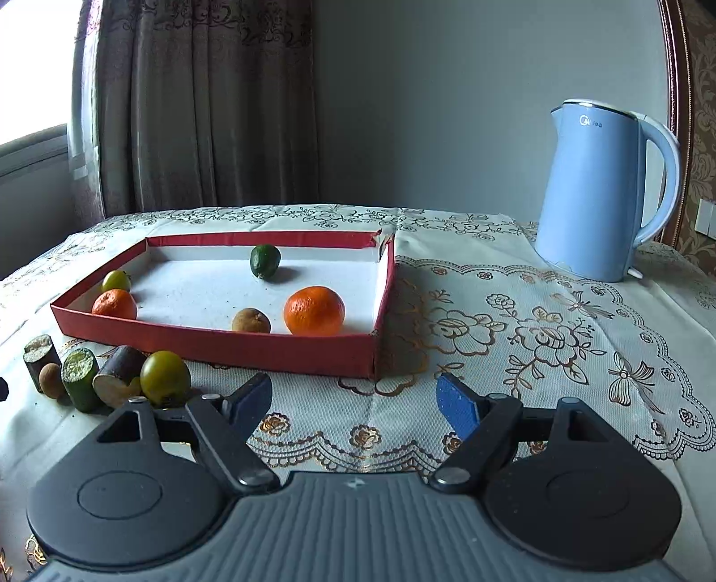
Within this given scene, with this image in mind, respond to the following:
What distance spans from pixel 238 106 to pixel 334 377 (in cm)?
96.6

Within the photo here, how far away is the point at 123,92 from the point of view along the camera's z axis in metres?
0.566

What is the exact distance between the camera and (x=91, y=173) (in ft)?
2.001

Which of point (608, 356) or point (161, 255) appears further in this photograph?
point (161, 255)

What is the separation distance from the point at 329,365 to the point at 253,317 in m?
0.066

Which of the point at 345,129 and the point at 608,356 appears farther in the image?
the point at 345,129

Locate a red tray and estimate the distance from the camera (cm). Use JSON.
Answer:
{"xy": [215, 347], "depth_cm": 20.8}

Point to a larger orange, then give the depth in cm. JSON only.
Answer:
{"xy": [314, 310], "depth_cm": 22.7}

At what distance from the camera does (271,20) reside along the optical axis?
2.834 feet

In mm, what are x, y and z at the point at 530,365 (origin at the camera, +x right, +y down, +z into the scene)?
(130, 50, 220)

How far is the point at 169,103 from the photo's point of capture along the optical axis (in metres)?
0.688

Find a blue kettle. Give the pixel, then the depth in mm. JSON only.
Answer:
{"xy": [604, 192], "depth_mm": 310}

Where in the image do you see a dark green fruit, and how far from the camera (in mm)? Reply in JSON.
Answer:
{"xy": [265, 261], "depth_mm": 325}

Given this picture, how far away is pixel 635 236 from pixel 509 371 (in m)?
0.305

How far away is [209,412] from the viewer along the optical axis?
82mm

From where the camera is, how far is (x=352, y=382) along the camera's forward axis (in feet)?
0.696

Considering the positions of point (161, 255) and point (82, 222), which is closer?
point (161, 255)

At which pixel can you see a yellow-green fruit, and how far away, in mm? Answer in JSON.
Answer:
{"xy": [164, 376], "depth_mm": 174}

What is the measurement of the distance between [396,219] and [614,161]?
1.146 ft

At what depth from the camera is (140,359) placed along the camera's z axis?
186 millimetres

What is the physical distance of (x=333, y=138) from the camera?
1189 millimetres

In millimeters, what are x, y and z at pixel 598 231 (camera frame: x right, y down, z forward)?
(304, -83, 330)

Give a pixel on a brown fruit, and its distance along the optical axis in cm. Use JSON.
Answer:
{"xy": [251, 320], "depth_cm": 22.9}
